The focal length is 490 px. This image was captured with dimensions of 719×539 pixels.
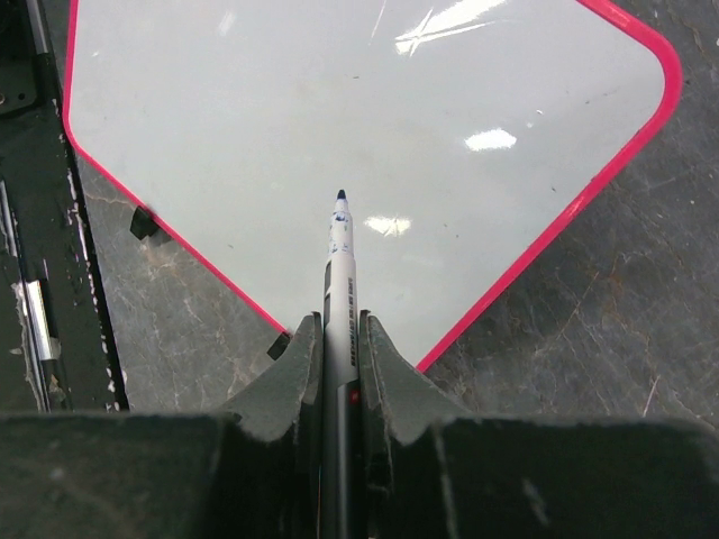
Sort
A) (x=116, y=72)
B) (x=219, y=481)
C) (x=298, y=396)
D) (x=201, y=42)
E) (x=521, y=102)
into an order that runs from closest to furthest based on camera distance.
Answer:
1. (x=219, y=481)
2. (x=298, y=396)
3. (x=521, y=102)
4. (x=201, y=42)
5. (x=116, y=72)

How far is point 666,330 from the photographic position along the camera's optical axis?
37.3cm

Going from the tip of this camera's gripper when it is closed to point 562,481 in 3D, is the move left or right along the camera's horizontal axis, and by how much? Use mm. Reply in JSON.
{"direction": "right", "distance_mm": 18}

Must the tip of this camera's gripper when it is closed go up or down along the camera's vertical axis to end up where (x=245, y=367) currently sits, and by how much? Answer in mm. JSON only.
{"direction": "down", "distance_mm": 62}

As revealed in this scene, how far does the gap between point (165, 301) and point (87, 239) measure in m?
0.093

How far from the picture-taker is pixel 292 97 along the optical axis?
0.917 feet

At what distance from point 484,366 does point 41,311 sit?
1.232 feet

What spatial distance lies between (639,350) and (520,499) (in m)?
0.401

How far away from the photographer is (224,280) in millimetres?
376

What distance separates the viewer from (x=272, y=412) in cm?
7.7

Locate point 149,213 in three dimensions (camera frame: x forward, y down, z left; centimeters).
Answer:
(38.8, -4.5, 16.9)

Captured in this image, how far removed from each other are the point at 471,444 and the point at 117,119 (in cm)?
39.8

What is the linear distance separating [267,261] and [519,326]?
0.200 meters

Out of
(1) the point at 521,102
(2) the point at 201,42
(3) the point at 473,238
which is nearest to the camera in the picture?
(1) the point at 521,102

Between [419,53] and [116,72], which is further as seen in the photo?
[116,72]

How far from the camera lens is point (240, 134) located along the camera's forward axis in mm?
310

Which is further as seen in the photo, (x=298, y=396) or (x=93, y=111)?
(x=93, y=111)

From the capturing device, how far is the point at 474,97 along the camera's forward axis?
23.2cm

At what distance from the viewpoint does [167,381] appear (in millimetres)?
396

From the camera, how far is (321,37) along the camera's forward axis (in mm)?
256

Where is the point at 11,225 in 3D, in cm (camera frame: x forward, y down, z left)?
(41.9, -3.9, 30.7)

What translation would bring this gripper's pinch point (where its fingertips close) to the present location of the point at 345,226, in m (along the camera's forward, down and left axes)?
(0.015, -0.032, 0.000)

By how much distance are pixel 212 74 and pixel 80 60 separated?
131 mm

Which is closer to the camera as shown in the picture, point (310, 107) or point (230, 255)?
point (310, 107)

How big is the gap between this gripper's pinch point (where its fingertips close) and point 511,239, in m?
0.136

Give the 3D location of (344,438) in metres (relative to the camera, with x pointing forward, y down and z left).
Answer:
(0.104, 0.036, 0.003)

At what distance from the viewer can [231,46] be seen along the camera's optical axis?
0.934ft
